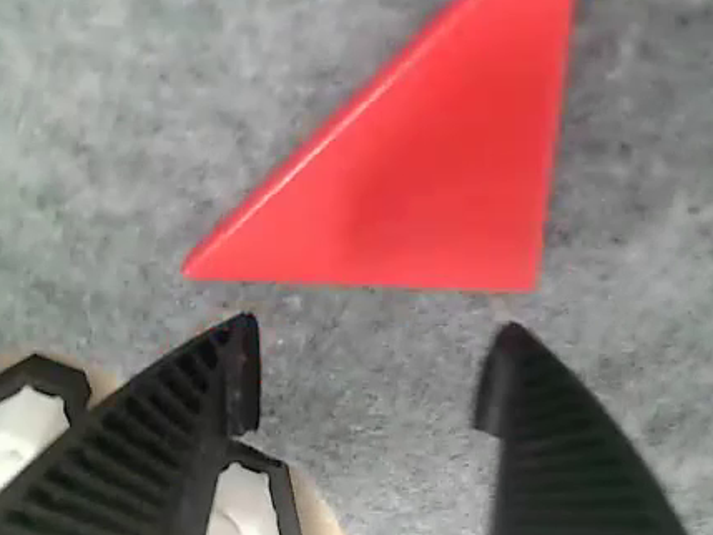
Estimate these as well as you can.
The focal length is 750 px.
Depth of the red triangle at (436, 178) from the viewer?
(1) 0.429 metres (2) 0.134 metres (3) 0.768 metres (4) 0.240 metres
(2)
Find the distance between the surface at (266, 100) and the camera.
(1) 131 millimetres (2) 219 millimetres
(1)
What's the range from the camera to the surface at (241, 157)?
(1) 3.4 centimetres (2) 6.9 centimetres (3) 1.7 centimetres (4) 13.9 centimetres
(4)
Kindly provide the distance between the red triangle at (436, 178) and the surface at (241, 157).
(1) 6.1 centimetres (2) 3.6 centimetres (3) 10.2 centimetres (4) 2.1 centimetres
(2)
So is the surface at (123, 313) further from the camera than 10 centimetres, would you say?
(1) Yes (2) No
(1)
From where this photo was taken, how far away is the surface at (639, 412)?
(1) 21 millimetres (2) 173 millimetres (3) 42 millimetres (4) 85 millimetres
(2)
